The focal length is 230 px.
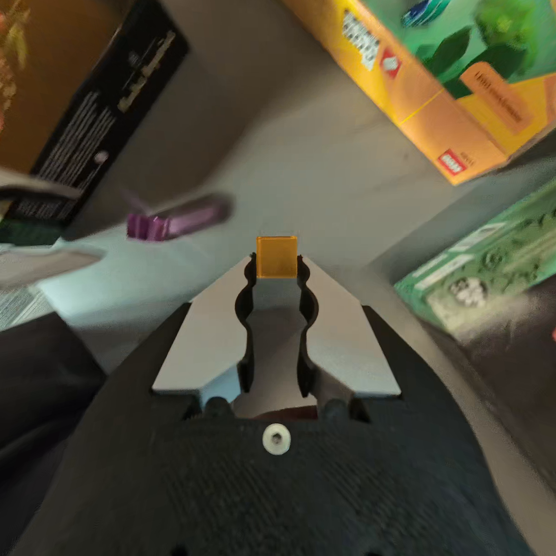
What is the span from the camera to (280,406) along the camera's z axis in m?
0.249

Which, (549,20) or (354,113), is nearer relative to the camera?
(549,20)

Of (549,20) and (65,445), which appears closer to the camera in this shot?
(549,20)

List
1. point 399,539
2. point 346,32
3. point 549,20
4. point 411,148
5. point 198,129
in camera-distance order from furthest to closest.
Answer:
point 198,129 → point 411,148 → point 346,32 → point 549,20 → point 399,539

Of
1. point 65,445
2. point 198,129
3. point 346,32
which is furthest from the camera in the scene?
point 65,445

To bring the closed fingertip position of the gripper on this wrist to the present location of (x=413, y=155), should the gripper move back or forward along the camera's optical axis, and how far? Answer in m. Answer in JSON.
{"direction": "forward", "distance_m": 0.048}

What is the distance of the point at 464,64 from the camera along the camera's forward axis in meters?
0.138

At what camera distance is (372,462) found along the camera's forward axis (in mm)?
47

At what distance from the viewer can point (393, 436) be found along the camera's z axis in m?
0.054

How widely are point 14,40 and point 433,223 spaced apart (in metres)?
0.373

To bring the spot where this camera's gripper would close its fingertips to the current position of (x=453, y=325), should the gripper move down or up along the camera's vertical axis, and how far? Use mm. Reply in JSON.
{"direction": "down", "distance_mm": 46}

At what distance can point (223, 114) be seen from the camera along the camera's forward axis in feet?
0.736

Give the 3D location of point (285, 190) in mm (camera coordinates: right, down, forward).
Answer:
(7, -84, 223)

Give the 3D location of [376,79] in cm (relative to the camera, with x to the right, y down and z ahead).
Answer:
(7.5, -15.3, 17.9)

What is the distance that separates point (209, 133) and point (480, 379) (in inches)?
12.01

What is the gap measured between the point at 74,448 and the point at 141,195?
0.254 meters

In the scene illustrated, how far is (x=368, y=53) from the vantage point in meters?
0.166

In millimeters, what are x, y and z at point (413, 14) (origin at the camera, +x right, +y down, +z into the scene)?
(81, -158, 139)

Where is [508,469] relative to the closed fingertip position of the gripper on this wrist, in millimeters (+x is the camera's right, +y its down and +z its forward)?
(212, 191, 62)

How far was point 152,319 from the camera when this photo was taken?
26.4cm

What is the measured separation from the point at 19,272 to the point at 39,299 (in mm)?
1408

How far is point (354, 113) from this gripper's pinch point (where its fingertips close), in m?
0.155

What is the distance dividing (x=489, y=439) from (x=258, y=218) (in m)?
0.298

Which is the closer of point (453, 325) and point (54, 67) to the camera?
point (453, 325)

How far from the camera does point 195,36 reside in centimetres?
22.0

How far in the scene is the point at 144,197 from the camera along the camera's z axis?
0.248 meters
